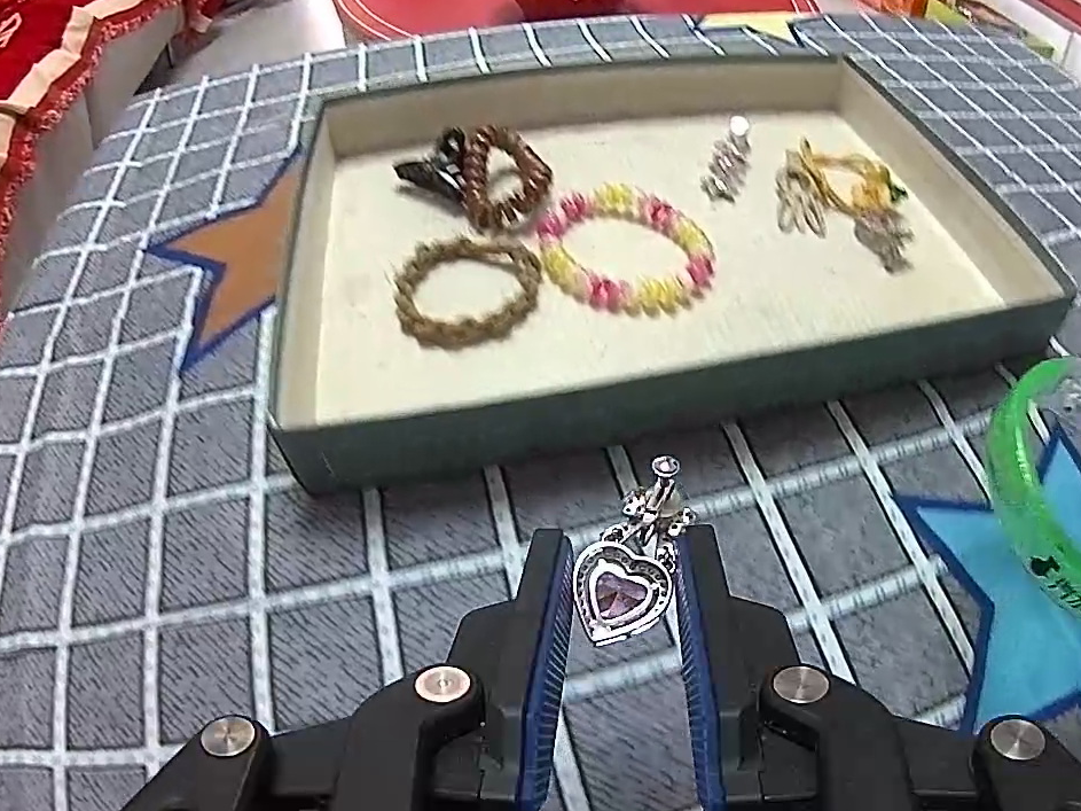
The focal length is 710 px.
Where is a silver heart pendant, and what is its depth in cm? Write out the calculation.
Location: (620, 589)
Endpoints: (604, 539), (639, 633)
Span in pixels = √((639 - 604)² + (633 - 539)²) = 100 px
Actual span ≈ 1.9 cm
Distance = focal length × actual span / span in pixels = 710 × 1.9 / 100 = 13.5 cm
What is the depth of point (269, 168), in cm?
33.3
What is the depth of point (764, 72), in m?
0.364
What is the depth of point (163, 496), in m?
0.201
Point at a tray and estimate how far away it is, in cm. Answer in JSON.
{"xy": [398, 418], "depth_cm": 18.6}
